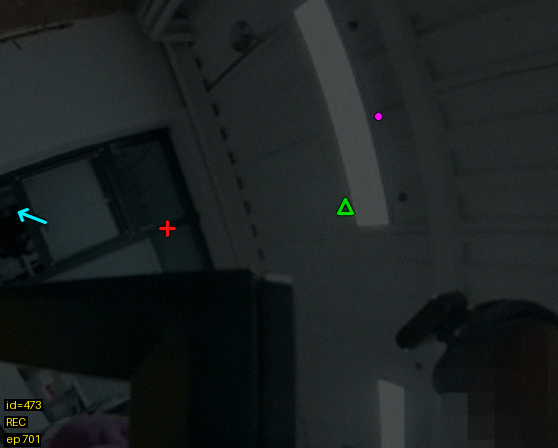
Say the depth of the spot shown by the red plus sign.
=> 2.92 m.
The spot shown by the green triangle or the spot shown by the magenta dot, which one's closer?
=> The spot shown by the magenta dot.
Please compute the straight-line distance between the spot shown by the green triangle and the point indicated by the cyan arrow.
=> 2.50 m.
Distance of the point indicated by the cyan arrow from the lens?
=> 2.02 m.
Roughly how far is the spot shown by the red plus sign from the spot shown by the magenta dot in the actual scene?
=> 2.04 m.
